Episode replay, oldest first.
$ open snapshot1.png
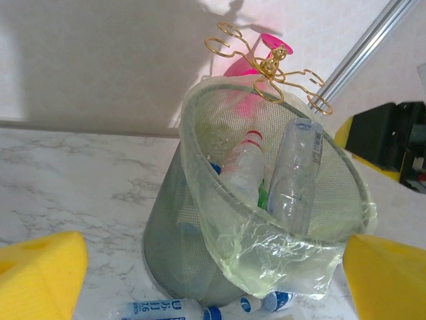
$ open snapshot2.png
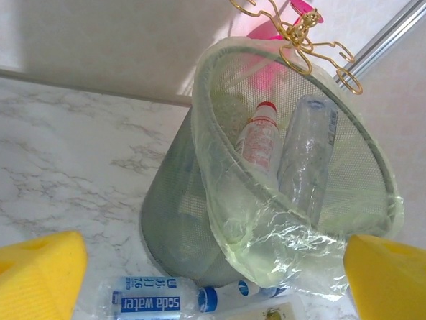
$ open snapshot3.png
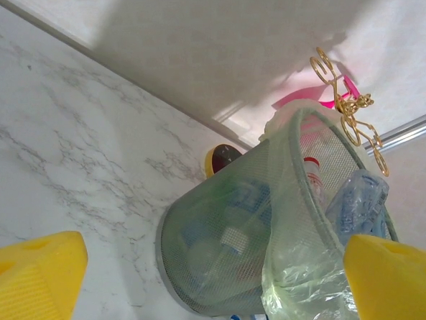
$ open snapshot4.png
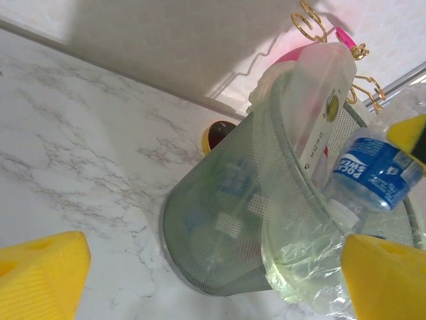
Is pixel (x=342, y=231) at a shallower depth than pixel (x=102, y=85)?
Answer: yep
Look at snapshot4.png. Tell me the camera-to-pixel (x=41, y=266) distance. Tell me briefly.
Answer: The camera is 72 mm from pixel (x=41, y=266).
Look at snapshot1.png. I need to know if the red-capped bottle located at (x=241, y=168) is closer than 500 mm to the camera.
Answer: yep
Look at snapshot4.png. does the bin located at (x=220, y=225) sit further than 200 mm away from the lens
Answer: yep
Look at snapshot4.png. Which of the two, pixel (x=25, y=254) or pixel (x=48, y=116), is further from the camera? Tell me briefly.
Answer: Pixel (x=48, y=116) sits farther back.
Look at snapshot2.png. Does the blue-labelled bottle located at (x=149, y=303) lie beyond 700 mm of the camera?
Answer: nope
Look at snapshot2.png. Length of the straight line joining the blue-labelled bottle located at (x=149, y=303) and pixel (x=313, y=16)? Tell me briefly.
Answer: Approximately 455 mm.
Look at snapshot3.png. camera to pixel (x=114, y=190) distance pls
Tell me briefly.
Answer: It's 442 mm away.
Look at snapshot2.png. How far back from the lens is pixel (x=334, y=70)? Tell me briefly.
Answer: Roughly 752 mm.
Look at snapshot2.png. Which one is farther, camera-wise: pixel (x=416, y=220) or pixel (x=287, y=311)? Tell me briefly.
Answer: Pixel (x=416, y=220) is more distant.
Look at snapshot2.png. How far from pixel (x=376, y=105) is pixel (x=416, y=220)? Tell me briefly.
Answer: That's roughly 292 mm.
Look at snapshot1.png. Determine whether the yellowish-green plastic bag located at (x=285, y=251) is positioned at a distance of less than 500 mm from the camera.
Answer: yep
